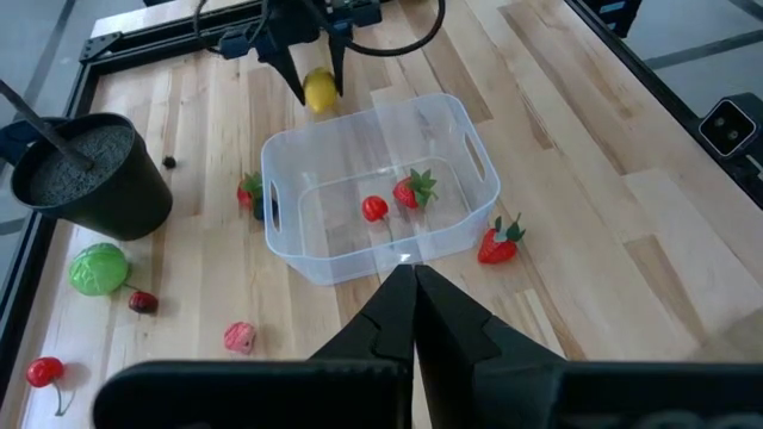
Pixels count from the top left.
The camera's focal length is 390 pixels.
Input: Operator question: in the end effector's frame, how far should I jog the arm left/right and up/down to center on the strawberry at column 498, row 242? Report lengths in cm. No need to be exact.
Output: right: 9 cm / down: 8 cm
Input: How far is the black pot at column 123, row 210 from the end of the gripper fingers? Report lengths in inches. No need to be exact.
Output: ~15 in
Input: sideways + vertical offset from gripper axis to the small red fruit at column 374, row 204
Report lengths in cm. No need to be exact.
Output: left: 2 cm / down: 6 cm
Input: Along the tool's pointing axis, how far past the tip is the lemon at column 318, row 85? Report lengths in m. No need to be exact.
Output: ~0.39 m
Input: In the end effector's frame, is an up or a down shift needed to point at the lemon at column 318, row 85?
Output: up
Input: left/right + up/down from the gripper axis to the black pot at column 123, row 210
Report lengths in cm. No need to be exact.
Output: left: 27 cm / down: 7 cm
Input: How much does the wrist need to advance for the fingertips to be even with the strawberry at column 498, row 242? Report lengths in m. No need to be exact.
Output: ~0.22 m
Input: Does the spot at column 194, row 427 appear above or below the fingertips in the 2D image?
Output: below
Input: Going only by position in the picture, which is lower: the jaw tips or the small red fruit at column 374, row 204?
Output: the jaw tips
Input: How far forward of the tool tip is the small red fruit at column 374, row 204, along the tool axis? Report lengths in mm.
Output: ~275 mm
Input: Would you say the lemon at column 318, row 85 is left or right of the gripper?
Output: left
